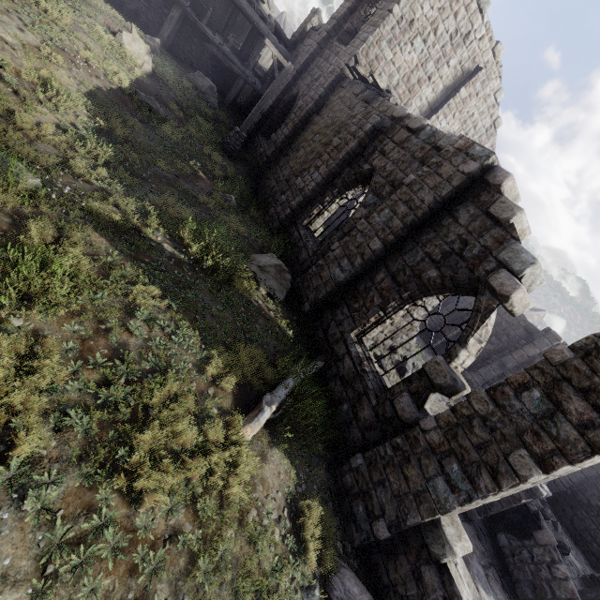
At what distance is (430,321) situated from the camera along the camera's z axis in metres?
20.6

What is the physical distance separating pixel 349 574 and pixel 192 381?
403 centimetres

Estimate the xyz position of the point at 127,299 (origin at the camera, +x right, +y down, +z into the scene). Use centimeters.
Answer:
(-271, -1, 472)

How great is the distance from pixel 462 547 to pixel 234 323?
5.60 meters

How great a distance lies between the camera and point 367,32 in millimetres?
12922

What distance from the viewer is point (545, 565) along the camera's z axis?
7648mm

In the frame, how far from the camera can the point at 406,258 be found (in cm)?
747

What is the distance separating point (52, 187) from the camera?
5.84m

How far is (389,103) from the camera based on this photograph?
10.4m

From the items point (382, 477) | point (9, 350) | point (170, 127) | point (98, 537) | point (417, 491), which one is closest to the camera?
point (98, 537)

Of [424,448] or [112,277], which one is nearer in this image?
[112,277]

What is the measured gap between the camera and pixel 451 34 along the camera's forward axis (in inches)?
529

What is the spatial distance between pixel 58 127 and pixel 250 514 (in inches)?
392

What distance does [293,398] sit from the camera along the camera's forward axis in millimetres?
6230

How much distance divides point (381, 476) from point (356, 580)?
1567 mm

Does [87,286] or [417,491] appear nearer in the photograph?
[87,286]

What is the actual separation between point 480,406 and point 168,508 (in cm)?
480

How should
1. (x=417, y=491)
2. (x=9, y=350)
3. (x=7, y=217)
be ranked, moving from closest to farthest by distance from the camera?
(x=9, y=350) < (x=7, y=217) < (x=417, y=491)

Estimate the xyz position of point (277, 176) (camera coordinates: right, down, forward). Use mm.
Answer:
(-1095, -5878, 14305)

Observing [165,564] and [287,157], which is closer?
[165,564]

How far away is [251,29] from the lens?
18766 millimetres

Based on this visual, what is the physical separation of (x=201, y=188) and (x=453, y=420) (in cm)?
1068

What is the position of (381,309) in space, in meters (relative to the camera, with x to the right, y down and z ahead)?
(2.02, 0.25, 7.49)
